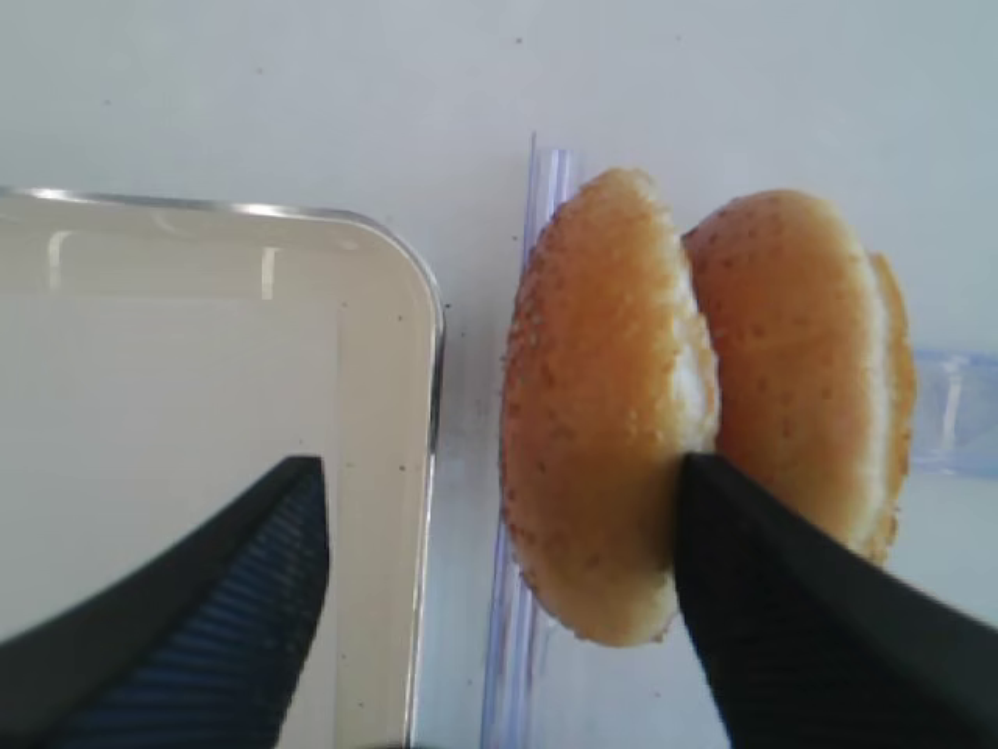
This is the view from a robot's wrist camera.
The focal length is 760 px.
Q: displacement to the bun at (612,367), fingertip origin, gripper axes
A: About 1.7 centimetres to the right, 2.4 centimetres up and 0.1 centimetres forward.
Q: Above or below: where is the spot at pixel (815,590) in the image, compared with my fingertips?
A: In the image, the spot at pixel (815,590) is below the fingertips.
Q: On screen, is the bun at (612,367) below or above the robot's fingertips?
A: The bun at (612,367) appears above the robot's fingertips in the camera image.
